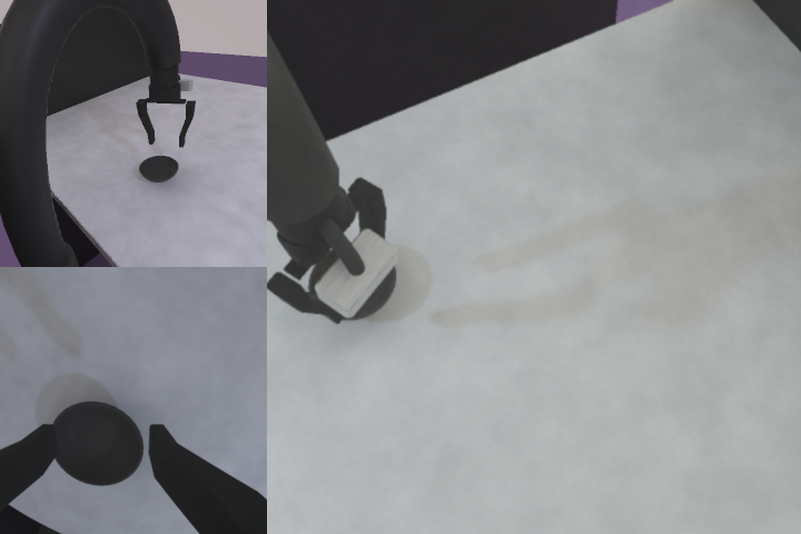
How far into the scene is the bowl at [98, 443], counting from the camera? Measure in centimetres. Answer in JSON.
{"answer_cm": 19.4}
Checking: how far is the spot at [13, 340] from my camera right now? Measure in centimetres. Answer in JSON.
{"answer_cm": 16.9}
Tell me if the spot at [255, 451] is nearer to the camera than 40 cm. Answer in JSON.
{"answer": true}
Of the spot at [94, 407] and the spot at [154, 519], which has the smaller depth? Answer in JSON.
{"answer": "spot at [94, 407]"}
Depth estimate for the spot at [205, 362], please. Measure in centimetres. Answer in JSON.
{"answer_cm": 17.7}
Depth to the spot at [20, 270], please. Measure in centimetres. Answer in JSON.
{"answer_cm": 14.8}
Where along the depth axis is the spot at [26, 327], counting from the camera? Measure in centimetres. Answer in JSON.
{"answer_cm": 16.6}
